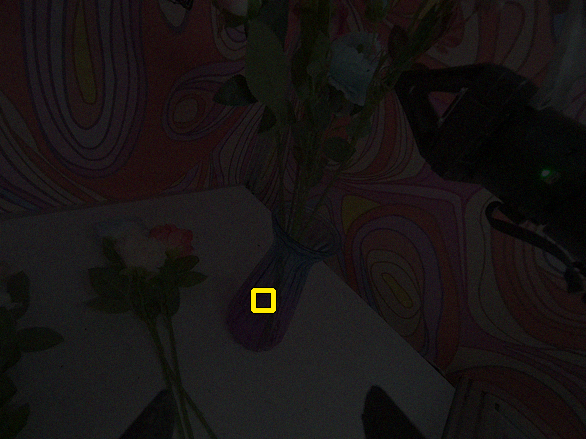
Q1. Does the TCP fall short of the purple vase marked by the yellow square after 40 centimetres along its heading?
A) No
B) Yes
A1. A

